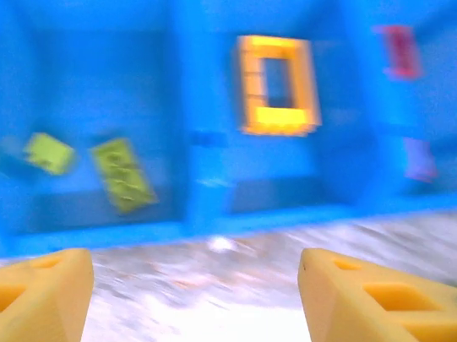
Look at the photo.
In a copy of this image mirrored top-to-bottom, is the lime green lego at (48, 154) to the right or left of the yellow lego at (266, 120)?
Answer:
Left
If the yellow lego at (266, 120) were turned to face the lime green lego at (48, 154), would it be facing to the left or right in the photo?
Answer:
Left
